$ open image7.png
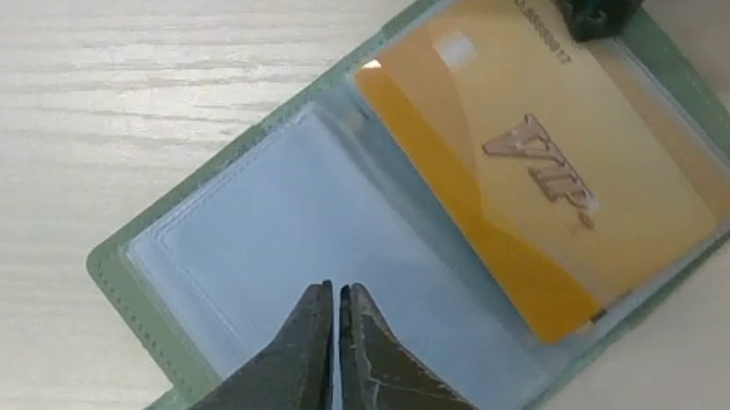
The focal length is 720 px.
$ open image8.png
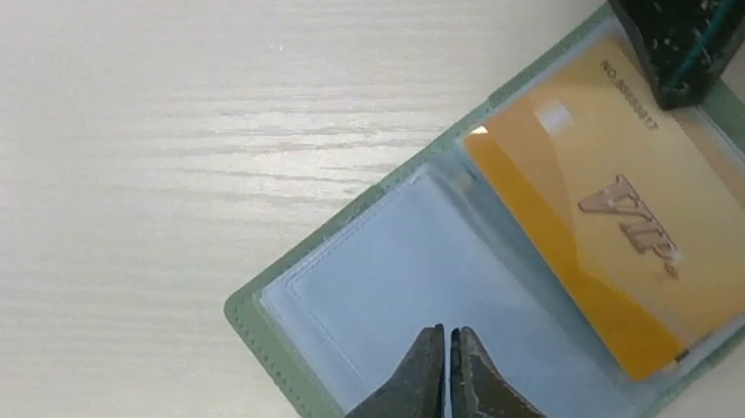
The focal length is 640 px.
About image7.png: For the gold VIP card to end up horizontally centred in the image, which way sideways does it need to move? left
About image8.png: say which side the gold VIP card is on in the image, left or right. right
